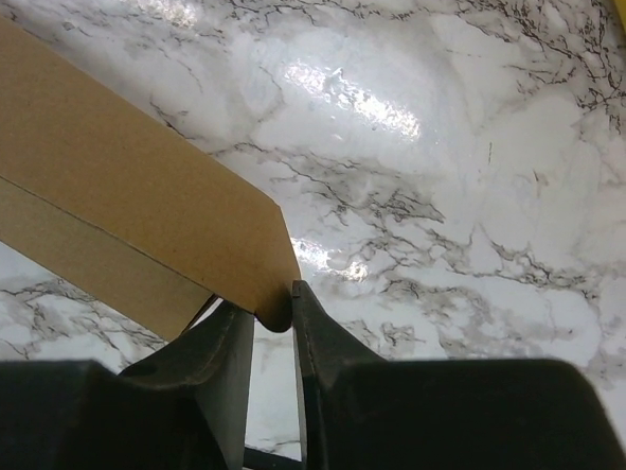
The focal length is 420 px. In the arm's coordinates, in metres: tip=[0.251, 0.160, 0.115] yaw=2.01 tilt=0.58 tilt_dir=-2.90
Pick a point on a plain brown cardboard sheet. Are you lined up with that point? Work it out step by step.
Plain brown cardboard sheet: at (61, 171)
Where the gripper would land: (272, 289)
Gap right in the image ≈ -0.055 m
Gap up in the image ≈ 0.048 m
Image right, in the arm's axes = (cos(yaw), sin(yaw)) = (cos(2.01), sin(2.01)) = (-0.425, 0.905)
Image up, in the arm's axes = (-sin(yaw), cos(yaw)) = (-0.905, -0.425)
Move = gap right × image right + gap up × image up = -0.055 × (-0.425, 0.905) + 0.048 × (-0.905, -0.425) = (-0.020, -0.070) m
Goal = tip + move = (0.251, 0.160) + (-0.020, -0.070) = (0.231, 0.090) m
Distance to move = √((-0.020)² + (-0.070)²) = 0.073 m
Lined up (within 0.02 m)? 0.073 ≥ 0.02, so no
